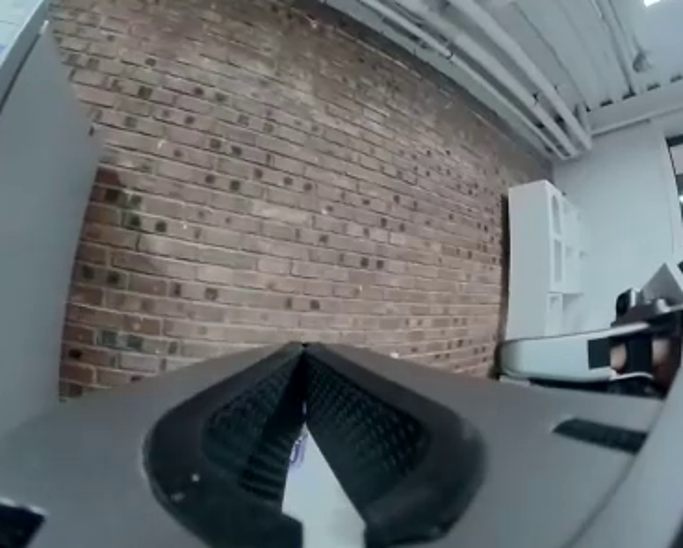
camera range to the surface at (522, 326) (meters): 1.571
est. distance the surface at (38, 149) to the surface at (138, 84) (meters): 0.579
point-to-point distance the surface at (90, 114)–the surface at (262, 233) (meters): 0.666
